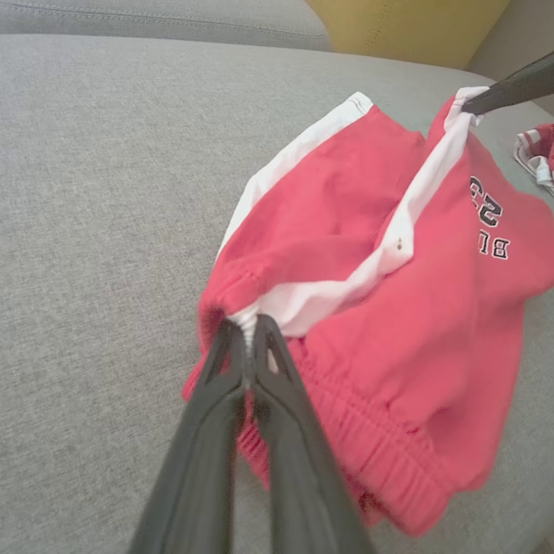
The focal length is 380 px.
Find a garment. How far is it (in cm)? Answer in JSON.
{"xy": [392, 268], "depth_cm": 17.5}
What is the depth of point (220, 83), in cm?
30.2
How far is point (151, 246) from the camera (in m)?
0.186
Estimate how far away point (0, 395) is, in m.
0.133
